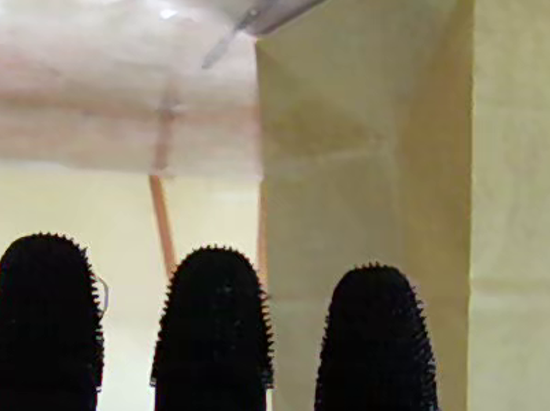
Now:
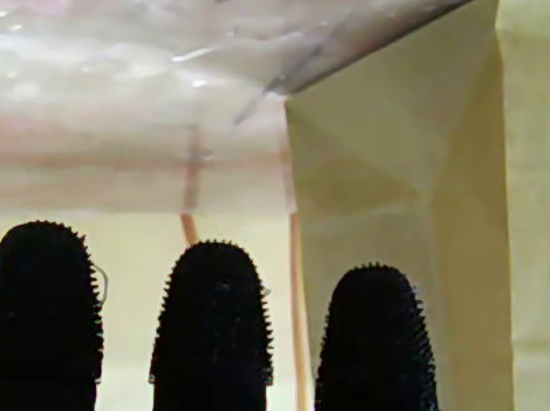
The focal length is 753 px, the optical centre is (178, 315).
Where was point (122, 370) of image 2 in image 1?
hidden
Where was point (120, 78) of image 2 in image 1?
[85, 1]
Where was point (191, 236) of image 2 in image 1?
[160, 200]
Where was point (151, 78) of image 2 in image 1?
[118, 3]
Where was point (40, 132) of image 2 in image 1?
[3, 62]
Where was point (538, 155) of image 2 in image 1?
[506, 91]
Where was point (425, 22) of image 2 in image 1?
out of view
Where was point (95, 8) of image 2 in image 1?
out of view
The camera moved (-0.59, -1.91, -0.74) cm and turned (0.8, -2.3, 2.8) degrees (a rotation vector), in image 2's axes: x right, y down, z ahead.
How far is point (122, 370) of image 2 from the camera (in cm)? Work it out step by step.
In image 1: hidden, so can't triangulate
Estimated depth ≈ 59.4 cm
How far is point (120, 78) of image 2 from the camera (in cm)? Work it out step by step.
In image 1: (85, 1)
Lens distortion: small
Corrected for the turn = (85, 1) rotated by (-0.8, 2.3, -2.8) degrees = (101, 19)
Parallax in y = 19 − 78 = -59 px
Pixels from centre = 19 − 315 = -296 px
Depth = (focal length × move down − pixels from centre × move ahead) ÷ parallax = (753 × (-1.91) − (-296) × (-0.74)) ÷ (-59) = (-1438.23 − 219.04) ÷ (-59) = -1657.27 ÷ (-59) = 28.1 cm
